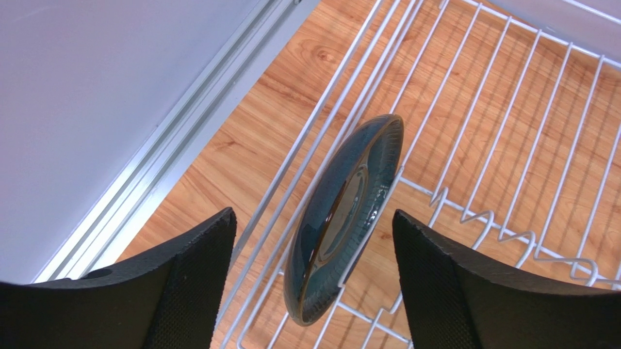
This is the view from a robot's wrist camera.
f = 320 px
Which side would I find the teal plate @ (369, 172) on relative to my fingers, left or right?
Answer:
Right.
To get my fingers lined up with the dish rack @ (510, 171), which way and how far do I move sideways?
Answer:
Right by 0.177 m.
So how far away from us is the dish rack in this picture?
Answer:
0.283 m.
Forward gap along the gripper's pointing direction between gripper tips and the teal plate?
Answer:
0.052 m.
